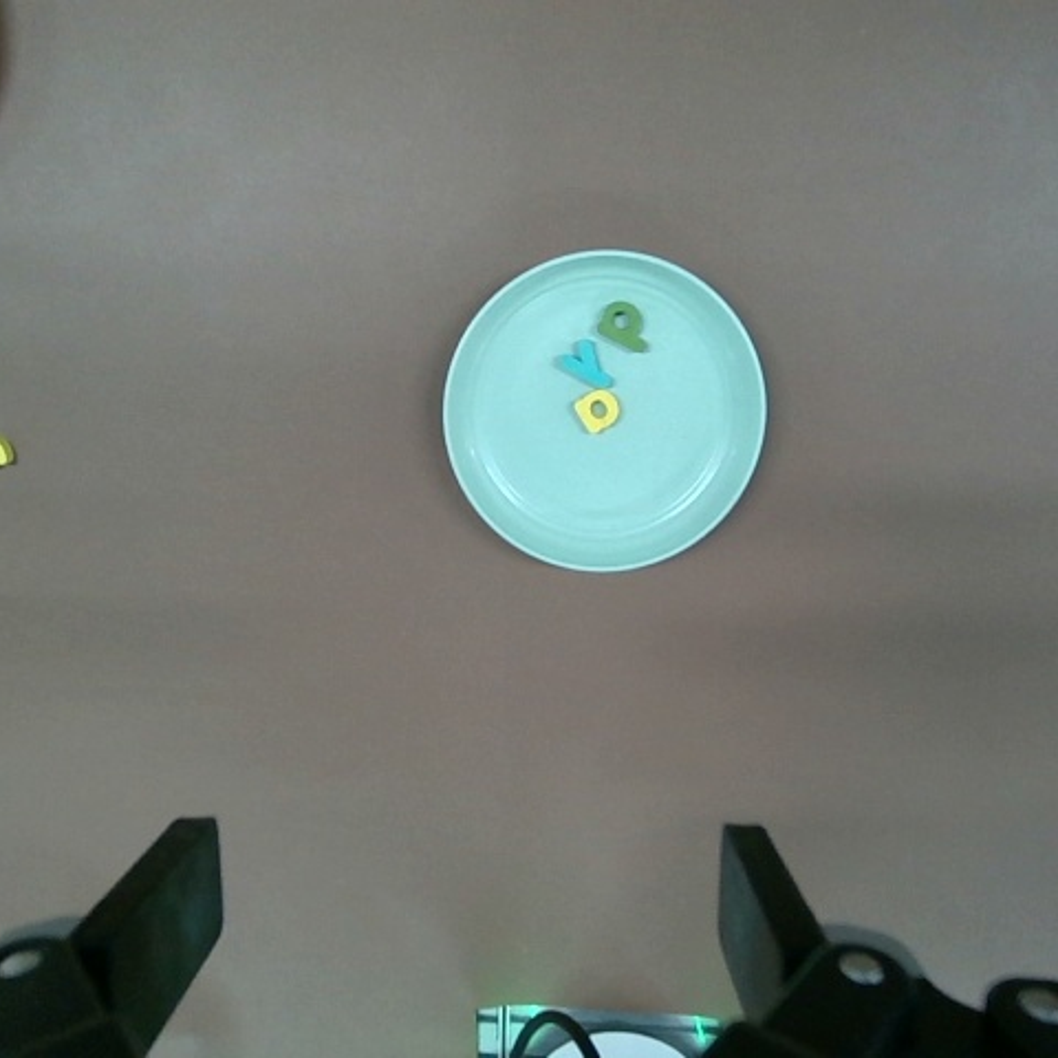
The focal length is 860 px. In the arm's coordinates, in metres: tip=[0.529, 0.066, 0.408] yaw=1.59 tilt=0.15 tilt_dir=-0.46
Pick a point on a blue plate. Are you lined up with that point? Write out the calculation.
Blue plate: at (596, 474)
Spot straight below the gripper: (553, 471)
Offset right in the image ≈ 0.028 m
Offset up in the image ≈ -0.002 m
Image right, in the arm's axes = (cos(yaw), sin(yaw)) = (cos(1.59), sin(1.59)) = (-0.019, 1.000)
Image up, in the arm's axes = (-sin(yaw), cos(yaw)) = (-1.000, -0.019)
Move = offset right * image right + offset up * image up = 0.028 * (-0.019, 1.000) + (-0.002) * (-1.000, -0.019) = (0.001, 0.028) m
Target = tip + move = (0.529, 0.066) + (0.001, 0.028) = (0.530, 0.094) m
Length of the move = sqrt(0.001^2 + 0.028^2) = 0.028 m
Lined up (within 0.02 m)? 0.028 >= 0.02, so no
